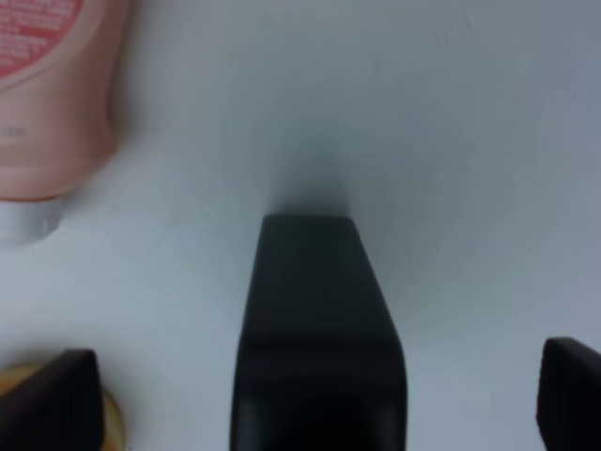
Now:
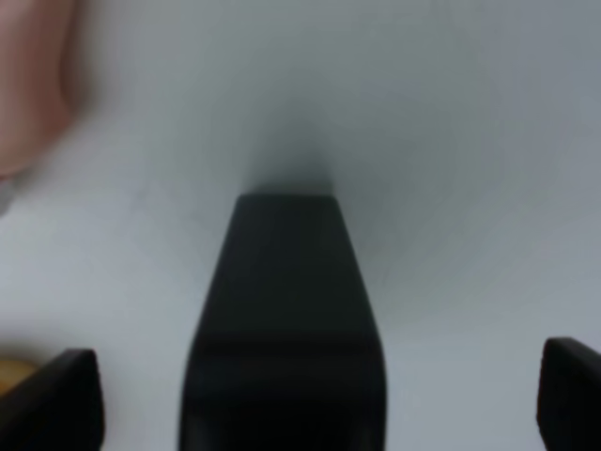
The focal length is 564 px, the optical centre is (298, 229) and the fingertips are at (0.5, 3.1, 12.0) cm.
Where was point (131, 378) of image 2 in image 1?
[161, 386]
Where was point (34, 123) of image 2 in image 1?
[87, 149]
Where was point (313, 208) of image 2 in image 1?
[331, 228]
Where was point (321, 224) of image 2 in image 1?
[340, 241]
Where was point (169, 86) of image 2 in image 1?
[204, 118]
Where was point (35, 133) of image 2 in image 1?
[84, 157]
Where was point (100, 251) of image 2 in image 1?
[137, 267]
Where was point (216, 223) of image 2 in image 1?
[243, 242]
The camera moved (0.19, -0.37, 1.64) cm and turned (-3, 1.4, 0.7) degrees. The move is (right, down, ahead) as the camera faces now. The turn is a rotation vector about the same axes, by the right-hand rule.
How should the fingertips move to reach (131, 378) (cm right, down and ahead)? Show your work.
Same point in image 1: (161, 386)
Lens distortion: small
Corrected for the turn = (161, 386) rotated by (3, -1.4, -0.7) degrees = (150, 357)
Disparity in y = 357 - 378 = -21 px
Pixels from centre = 357 - 229 = 128 px
Depth = (focal length × move down - pixels from centre × move ahead) / disparity = (564 × (-0.37) - 128 × 1.64) / (-21) = (-208.68 - 209.92) / (-21) = -418.6 / (-21) = 19.9 cm
Right of the camera = (x - centre x) × depth / focal length = (131 - 298) × 19.9 / 564 = -5.9 cm
Down from the camera = (y - centre y) × depth / focal length = (378 - 229) × 19.9 / 564 = 5.3 cm
Offset = (right, down, depth) - fingertips = (-5.9, 5.3, 19.9) - (0.5, 3.1, 12.0) = (-6.4, 2.2, 7.9) cm
Would closing now pinch that exact spot? no
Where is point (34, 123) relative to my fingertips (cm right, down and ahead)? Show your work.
Same point in image 1: (87, 149)
Lens distortion: small
Corrected for the turn = (87, 149) rotated by (3, -1.4, -0.7) degrees = (68, 120)
Disparity in x = 68 - 34 = 34 px
Pixels from centre = 68 - 298 = -230 px
Depth = (focal length × move right - pixels from centre × move ahead) / disparity = (564 × 0.19 - (-230) × 1.64) / 34 = (107.16 - (-377.2)) / 34 = 484.36 / 34 = 14.2 cm
Right of the camera = (x - centre x) × depth / focal length = (34 - 298) × 14.2 / 564 = -6.6 cm
Down from the camera = (y - centre y) × depth / focal length = (123 - 229) × 14.2 / 564 = -2.7 cm
Offset = (right, down, depth) - fingertips = (-6.6, -2.7, 14.2) - (0.5, 3.1, 12.0) = (-7.1, -5.8, 2.2) cm
Would closing now pinch that exact spot? no
